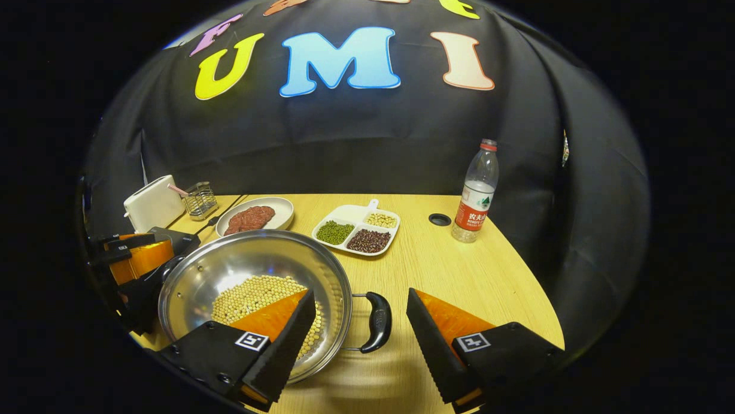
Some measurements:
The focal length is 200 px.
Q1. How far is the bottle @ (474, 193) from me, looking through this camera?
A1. Roughly 0.318 metres.

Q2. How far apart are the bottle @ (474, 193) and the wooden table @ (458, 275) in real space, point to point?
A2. 0.170 metres

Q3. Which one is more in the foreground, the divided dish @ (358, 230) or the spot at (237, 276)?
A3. The spot at (237, 276) is closer to the camera.

